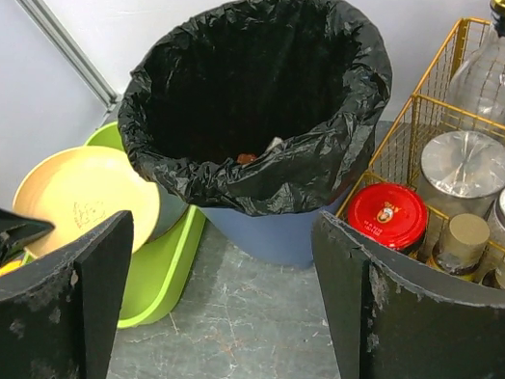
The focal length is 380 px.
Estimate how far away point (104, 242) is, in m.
0.115
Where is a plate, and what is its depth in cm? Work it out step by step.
Position in the image: (81, 184)
Edges: (13, 205), (158, 196)
Span in pixels = √((158 - 13)² + (205 - 196)²) = 145 px
True span ≈ 19.7 cm
Depth = focal length · true span / span in pixels = 380 · 19.7 / 145 = 51.6 cm
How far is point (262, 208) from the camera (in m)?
0.291
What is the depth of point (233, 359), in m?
0.478
